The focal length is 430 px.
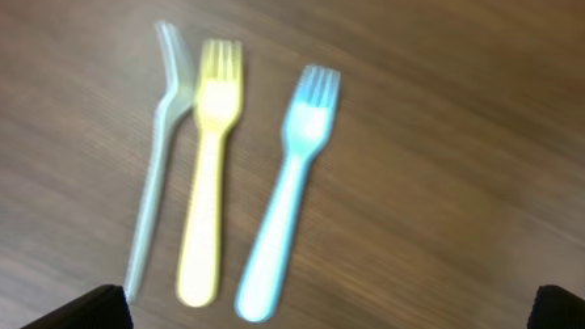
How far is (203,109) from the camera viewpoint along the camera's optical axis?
26.9cm

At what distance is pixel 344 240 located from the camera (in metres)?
0.267

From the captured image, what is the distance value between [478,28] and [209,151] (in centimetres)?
19.2

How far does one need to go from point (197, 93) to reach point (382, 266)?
0.521 ft

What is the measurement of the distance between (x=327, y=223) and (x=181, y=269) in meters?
0.093

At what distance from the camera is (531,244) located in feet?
0.866

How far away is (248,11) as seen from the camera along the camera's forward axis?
0.898 ft

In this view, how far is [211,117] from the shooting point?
0.269 meters

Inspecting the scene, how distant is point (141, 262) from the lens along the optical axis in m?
0.270

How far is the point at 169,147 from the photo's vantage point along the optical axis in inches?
10.70

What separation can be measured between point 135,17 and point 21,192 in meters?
0.127

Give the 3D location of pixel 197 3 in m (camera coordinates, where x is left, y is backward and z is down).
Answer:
(0.060, -0.275, -0.103)

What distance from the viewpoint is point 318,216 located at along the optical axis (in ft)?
0.880

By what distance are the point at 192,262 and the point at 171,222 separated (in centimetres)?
2.8

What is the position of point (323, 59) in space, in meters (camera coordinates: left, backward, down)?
(-0.020, -0.271, -0.067)

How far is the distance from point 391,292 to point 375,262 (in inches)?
0.85

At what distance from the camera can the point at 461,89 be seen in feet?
0.880

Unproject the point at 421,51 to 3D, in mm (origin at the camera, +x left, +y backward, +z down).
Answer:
(-85, -270, -74)
